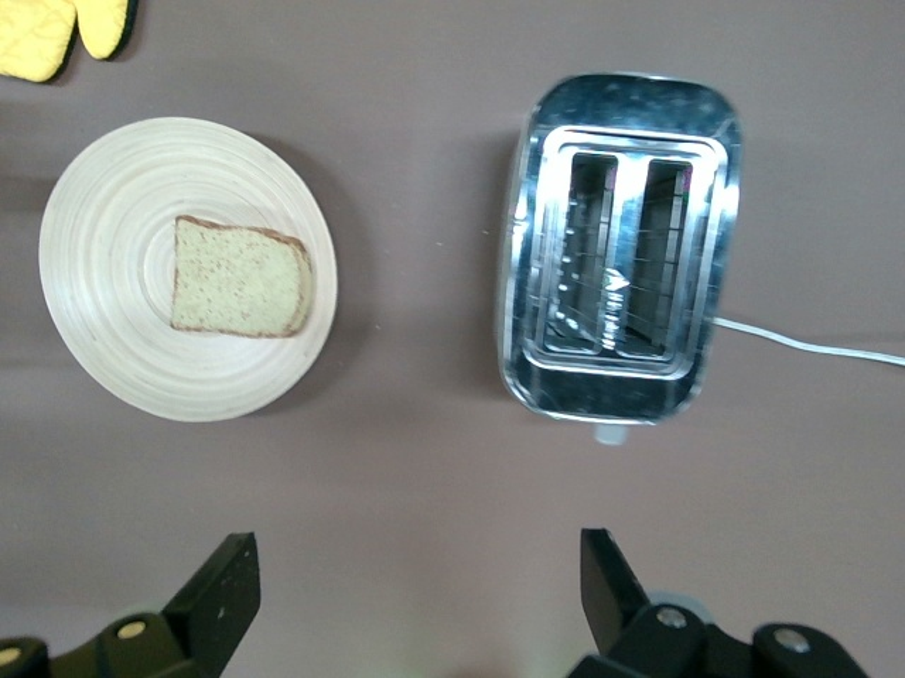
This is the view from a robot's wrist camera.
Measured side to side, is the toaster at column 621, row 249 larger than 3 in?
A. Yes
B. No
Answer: A.
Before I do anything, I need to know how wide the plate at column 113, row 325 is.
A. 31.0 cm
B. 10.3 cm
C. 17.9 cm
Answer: A.
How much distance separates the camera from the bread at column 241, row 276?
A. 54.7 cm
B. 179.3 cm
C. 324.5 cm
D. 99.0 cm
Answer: A.
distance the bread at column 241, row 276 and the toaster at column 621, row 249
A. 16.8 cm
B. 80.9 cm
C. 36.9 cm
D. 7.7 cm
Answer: C.
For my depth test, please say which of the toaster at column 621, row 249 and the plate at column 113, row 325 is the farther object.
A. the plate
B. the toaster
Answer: A.
